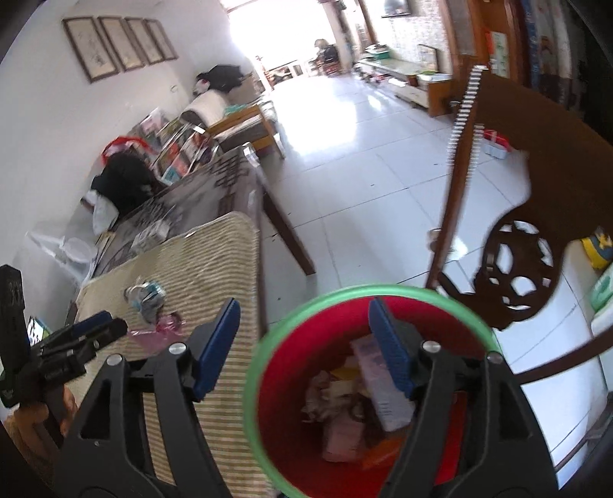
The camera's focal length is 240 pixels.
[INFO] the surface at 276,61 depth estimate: 160.3 inches
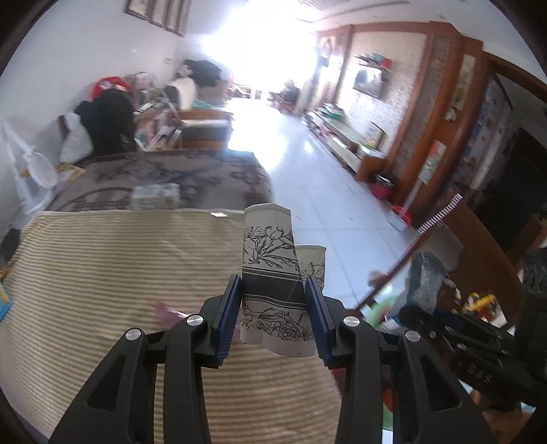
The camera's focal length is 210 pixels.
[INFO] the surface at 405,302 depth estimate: 5.5 inches
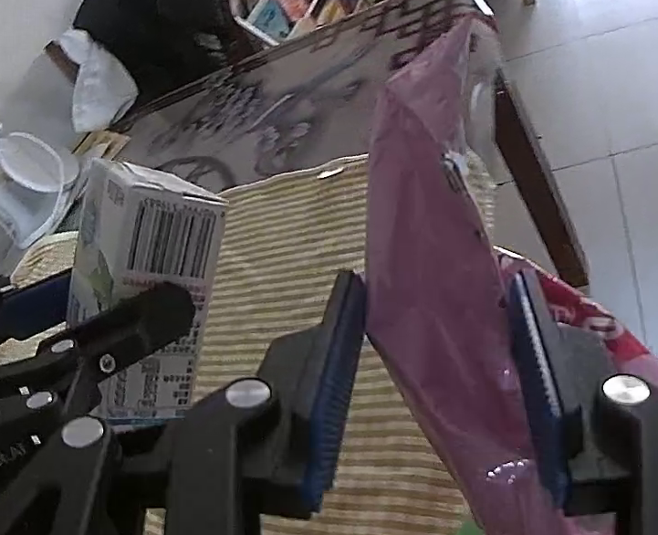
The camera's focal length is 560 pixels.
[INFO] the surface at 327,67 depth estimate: 28.1 inches
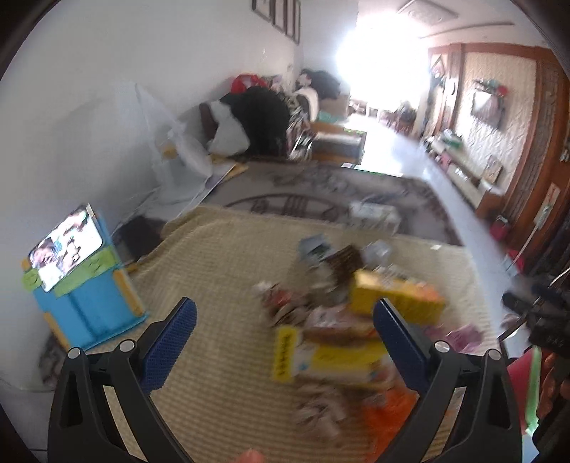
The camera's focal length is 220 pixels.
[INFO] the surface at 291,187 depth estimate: 23.0 inches
